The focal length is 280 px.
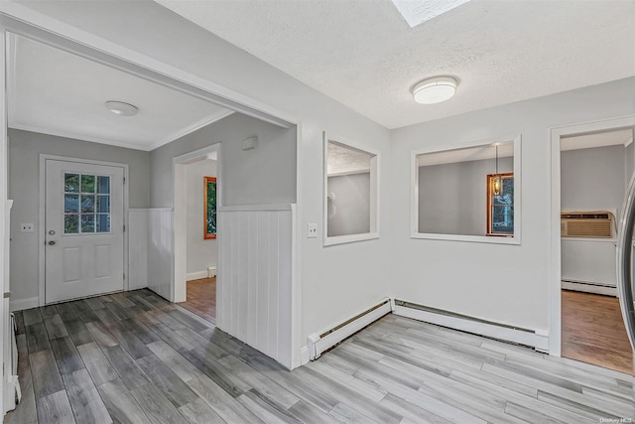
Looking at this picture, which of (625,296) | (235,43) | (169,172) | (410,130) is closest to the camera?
(625,296)

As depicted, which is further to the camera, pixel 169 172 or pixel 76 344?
pixel 169 172

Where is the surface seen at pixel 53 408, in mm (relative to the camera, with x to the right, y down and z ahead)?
(-1688, 1254, 1765)

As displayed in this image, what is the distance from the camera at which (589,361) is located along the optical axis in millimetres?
2281

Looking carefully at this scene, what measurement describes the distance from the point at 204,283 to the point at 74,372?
270 cm

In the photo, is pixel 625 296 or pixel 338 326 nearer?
pixel 625 296

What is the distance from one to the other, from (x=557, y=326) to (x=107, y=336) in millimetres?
4221

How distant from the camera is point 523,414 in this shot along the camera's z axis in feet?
5.60

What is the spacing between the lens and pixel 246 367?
2227mm

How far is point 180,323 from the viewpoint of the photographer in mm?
3102

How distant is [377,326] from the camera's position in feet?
9.91

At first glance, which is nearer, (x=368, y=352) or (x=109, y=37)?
(x=109, y=37)

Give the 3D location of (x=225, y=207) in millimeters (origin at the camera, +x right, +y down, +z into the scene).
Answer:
(-960, -52, 2893)

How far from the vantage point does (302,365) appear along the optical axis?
2.25 metres

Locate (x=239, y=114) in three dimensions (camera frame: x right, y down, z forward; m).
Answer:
(-0.80, -1.00, 2.83)

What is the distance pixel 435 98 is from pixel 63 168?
4.80 m

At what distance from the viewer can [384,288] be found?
3.37 m

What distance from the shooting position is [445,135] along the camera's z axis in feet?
10.1

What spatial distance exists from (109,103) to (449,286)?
13.2 feet

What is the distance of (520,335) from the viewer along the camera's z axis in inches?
102

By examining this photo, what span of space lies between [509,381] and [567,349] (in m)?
0.98

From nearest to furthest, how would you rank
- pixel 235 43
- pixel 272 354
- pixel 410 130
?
pixel 235 43 < pixel 272 354 < pixel 410 130

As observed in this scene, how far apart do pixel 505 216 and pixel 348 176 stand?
10.3 ft
